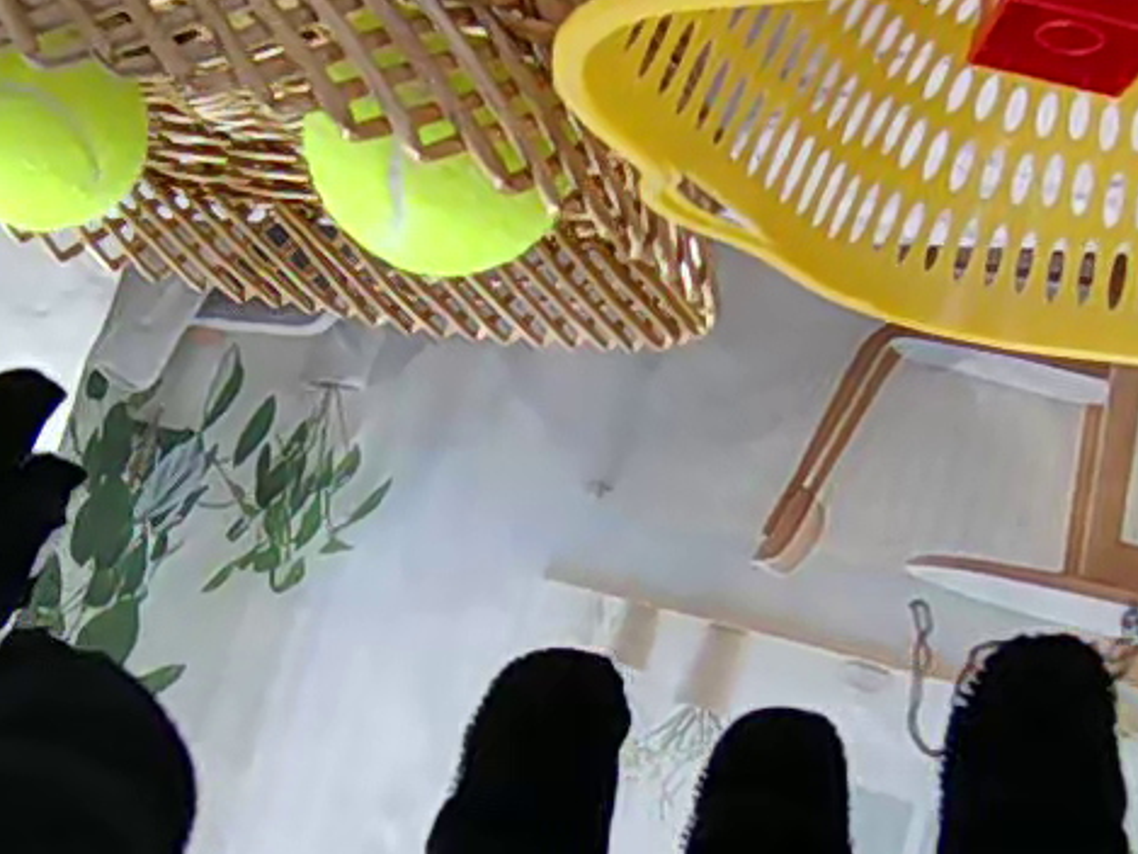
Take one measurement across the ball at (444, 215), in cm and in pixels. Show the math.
Physical size ~ 5.4 cm
Opposite edges: (308, 176), (534, 242)
Apparent size = sqrt((534 - 308)**2 + (242 - 176)**2) = 235 px
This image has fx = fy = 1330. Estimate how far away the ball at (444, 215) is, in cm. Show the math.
Distance from the camera = focal length * physical size / apparent size = 1330 * 5.4 / 235 = 30.6 cm
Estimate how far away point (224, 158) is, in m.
0.475
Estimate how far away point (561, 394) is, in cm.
85.9
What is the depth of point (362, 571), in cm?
91.6
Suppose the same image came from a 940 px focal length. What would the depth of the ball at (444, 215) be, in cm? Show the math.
Distance from the camera = focal length * physical size / apparent size = 940 * 5.4 / 235 = 21.6 cm
